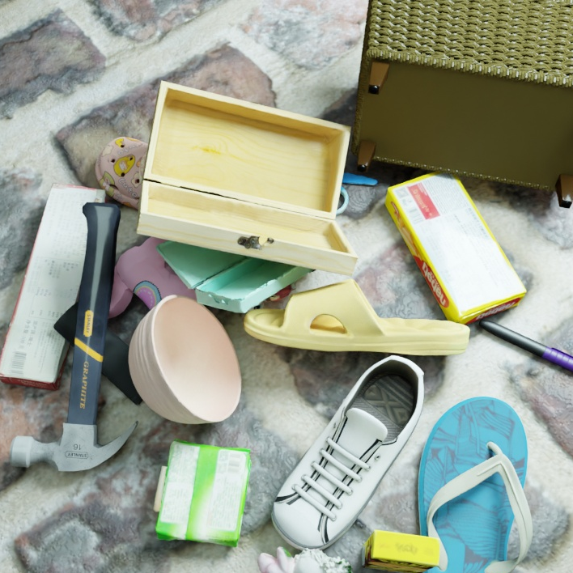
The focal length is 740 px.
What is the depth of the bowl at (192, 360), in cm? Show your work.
Opposite edges: (184, 296), (184, 423)
Real span parallel to the image plane ≈ 14.6 cm
Apparent span = 423 - 296 = 127 px
Distance from the camera = focal length · real span / apparent span = 740 · 14.6 / 127 = 85.1 cm
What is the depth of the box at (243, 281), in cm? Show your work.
Opposite edges: (157, 246), (306, 275)
Real span parallel to the image plane ≈ 18.3 cm
Apparent span = √((306 - 157)² + (275 - 246)²) = 152 px
Distance from the camera = focal length · real span / apparent span = 740 · 18.3 / 152 = 89.1 cm
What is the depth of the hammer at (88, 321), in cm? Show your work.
Opposite edges: (107, 202), (27, 467)
Real span parallel to the image plane ≈ 32.2 cm
Apparent span = √((107 - 27)² + (467 - 202)²) = 277 px
Distance from the camera = focal length · real span / apparent span = 740 · 32.2 / 277 = 86.0 cm
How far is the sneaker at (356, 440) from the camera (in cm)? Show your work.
Opposite edges: (416, 364), (288, 543)
Real span parallel to the image plane ≈ 24.1 cm
Apparent span = √((416 - 288)² + (543 - 364)²) = 220 px
Distance from the camera = focal length · real span / apparent span = 740 · 24.1 / 220 = 81.1 cm
